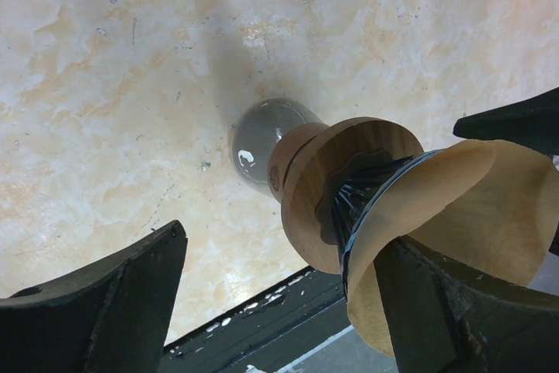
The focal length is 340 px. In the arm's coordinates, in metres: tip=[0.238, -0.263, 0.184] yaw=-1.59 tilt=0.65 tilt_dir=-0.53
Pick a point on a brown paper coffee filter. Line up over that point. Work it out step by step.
Brown paper coffee filter: pixel (472, 202)
Spot straight below the gripper: (210, 152)
Gap right in the picture ≈ 0.093 m
Gap up in the picture ≈ 0.009 m (as if seen from straight overhead; perspective puts the point's pixel below the landing spot)
Picture right, in the arm's axes = (cos(yaw), sin(yaw)) = (cos(-1.59), sin(-1.59)) = (-0.019, -1.000)
Picture up, in the arm's axes = (-sin(yaw), cos(yaw)) = (1.000, -0.019)
Move = gap right · picture right + gap up · picture up = 0.093 · (-0.019, -1.000) + 0.009 · (1.000, -0.019) = (0.007, -0.093) m
New position = tip + move = (0.238, -0.263) + (0.007, -0.093) = (0.245, -0.356) m
Distance to move = √(0.007² + (-0.093)²) = 0.093 m
Lined up before the move (within 0.02 m)? 0.093 ≥ 0.02, so no
